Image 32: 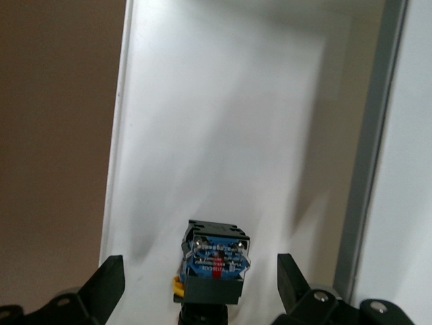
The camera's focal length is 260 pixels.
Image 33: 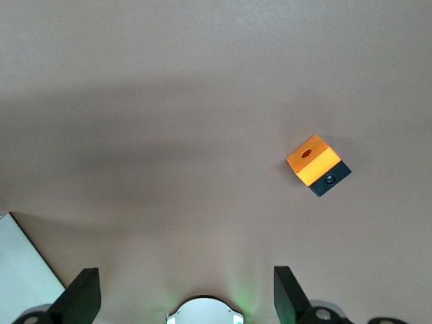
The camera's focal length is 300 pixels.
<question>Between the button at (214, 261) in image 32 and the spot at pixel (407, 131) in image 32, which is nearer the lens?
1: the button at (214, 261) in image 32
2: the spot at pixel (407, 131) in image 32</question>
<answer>2: the spot at pixel (407, 131) in image 32</answer>
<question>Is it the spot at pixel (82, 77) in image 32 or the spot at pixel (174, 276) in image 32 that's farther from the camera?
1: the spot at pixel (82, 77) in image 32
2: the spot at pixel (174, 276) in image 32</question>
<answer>1: the spot at pixel (82, 77) in image 32</answer>
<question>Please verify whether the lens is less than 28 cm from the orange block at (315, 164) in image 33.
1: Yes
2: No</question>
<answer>2: No</answer>
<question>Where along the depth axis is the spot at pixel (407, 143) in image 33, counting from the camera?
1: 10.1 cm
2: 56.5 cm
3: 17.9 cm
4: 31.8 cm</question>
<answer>2: 56.5 cm</answer>
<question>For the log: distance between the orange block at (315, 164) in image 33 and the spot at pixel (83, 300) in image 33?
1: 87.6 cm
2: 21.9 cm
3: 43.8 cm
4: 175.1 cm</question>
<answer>3: 43.8 cm</answer>
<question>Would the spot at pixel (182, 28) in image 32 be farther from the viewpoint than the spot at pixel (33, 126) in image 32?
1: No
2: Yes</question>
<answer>1: No</answer>
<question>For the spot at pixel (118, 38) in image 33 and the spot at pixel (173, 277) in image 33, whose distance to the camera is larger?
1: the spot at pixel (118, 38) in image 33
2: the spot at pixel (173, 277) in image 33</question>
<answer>2: the spot at pixel (173, 277) in image 33</answer>
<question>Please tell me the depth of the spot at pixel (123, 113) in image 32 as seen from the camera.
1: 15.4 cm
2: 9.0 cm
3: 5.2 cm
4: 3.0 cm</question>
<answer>1: 15.4 cm</answer>
